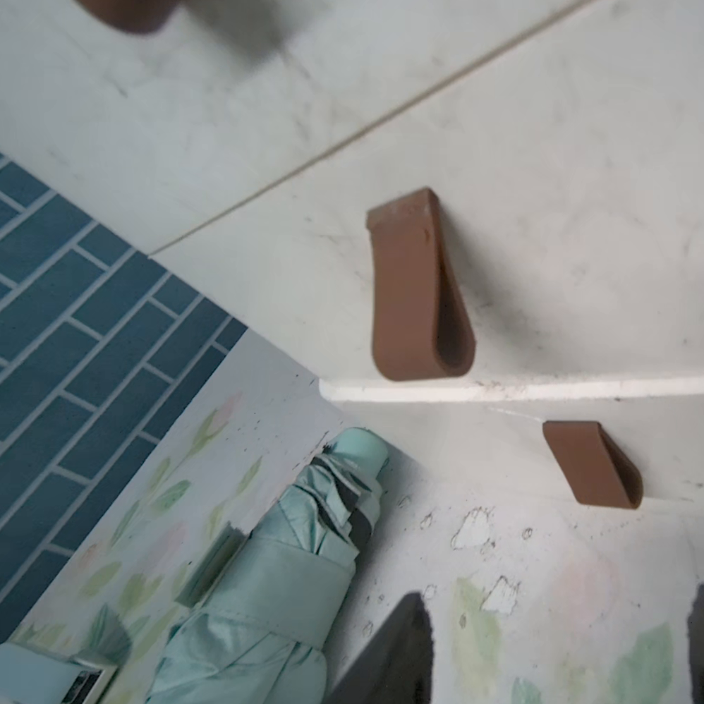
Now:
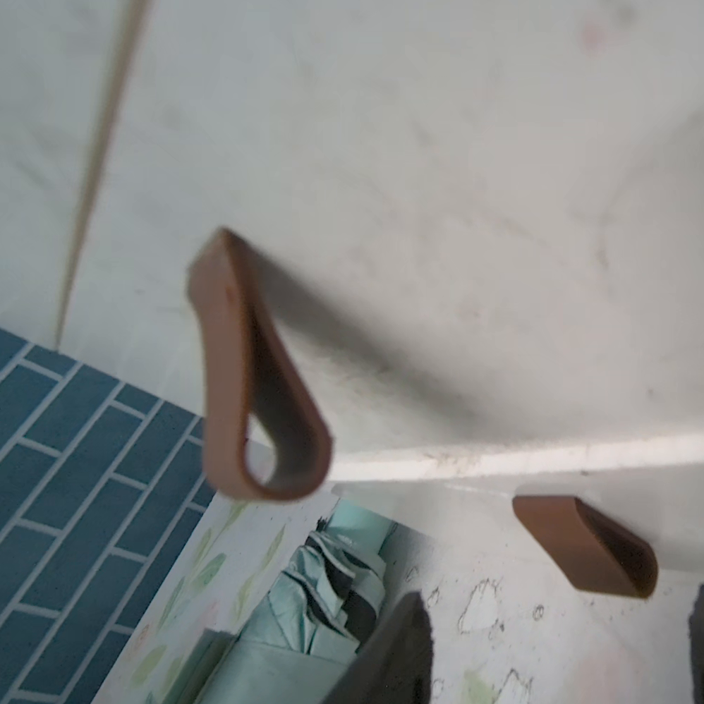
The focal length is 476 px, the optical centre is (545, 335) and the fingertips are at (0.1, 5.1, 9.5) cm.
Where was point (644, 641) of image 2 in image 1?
[618, 555]
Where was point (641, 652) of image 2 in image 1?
[616, 563]
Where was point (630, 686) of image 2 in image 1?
[605, 586]
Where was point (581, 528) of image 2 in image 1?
[599, 448]
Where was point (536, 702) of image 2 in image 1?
[523, 600]
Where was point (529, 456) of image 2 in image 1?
[572, 386]
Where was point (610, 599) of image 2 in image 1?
[597, 519]
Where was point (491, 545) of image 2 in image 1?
[490, 476]
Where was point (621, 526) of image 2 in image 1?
[623, 452]
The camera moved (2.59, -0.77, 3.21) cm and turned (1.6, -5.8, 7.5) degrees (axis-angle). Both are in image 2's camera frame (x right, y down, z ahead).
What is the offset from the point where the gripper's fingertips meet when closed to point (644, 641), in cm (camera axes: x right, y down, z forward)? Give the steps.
Same point in image 1: (618, 555)
Lens distortion: small
Without the rotation = (618, 555) rotated by (-1.6, 5.8, -7.5) degrees = (700, 562)
Shift in y = 562 - 641 = -79 px
Pixels from centre = 562 - 335 = 227 px
Depth = (focal length · move down - pixels from centre · move ahead) / shift = (476 · (-0.77) - 227 · 3.21) / (-79) = (-366.52 - 728.67) / (-79) = -1095.19 / (-79) = 13.9 cm
Right of the camera ≈ 2.9 cm
Down from the camera ≈ 8.3 cm
Offset = (right, down, depth) - fingertips = (2.9, 8.3, 13.9) - (0.1, 5.1, 9.5) = (2.8, 3.2, 4.4) cm
Would the fingertips close on that exact spot? no
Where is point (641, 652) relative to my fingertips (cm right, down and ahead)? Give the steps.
Same point in image 1: (616, 563)
Lens distortion: small
Without the rotation = (616, 563) rotated by (-1.6, 5.8, -7.5) degrees = (699, 570)
Shift in y = 570 - 652 = -82 px
Pixels from centre = 570 - 335 = 235 px
Depth = (focal length · move down - pixels from centre · move ahead) / shift = (476 · (-0.77) - 235 · 3.21) / (-82) = (-366.52 - 754.35) / (-82) = -1120.87 / (-82) = 13.7 cm
Right of the camera ≈ 2.7 cm
Down from the camera ≈ 8.5 cm
Offset = (right, down, depth) - fingertips = (2.7, 8.5, 13.7) - (0.1, 5.1, 9.5) = (2.6, 3.4, 4.2) cm
Would the fingertips close on that exact spot? no
